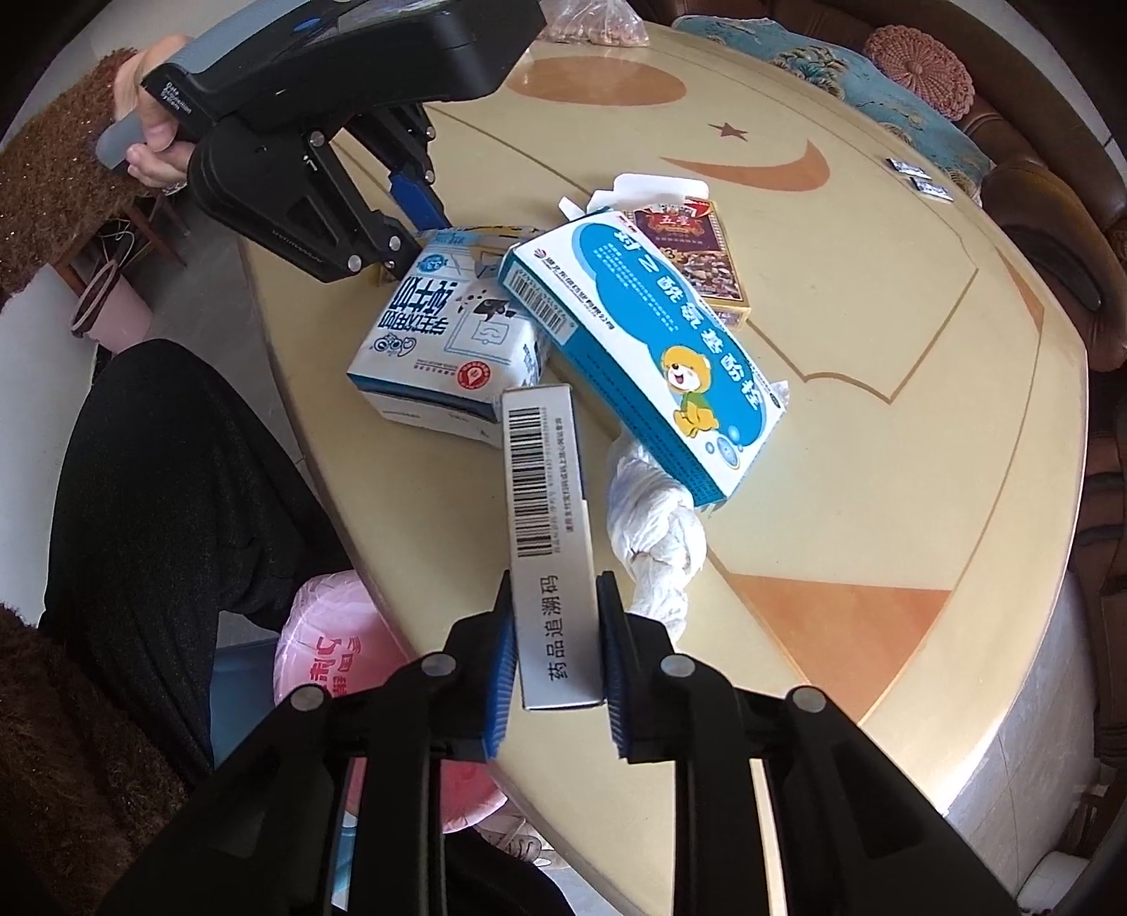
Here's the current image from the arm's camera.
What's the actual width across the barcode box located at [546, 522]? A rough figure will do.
0.02 m
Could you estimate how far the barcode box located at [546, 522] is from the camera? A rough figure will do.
0.11 m
